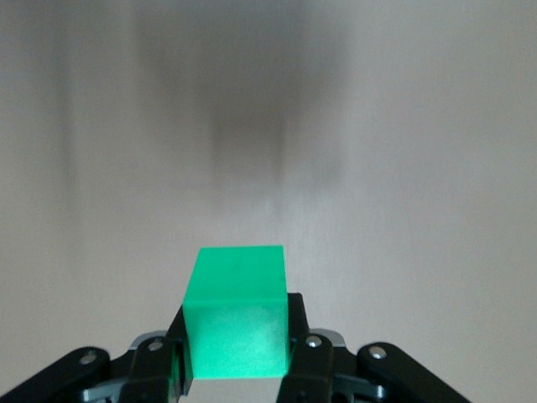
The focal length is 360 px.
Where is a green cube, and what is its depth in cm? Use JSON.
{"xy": [234, 305], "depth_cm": 12.5}
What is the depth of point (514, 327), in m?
0.273
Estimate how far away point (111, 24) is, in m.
0.249
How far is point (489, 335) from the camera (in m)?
0.276
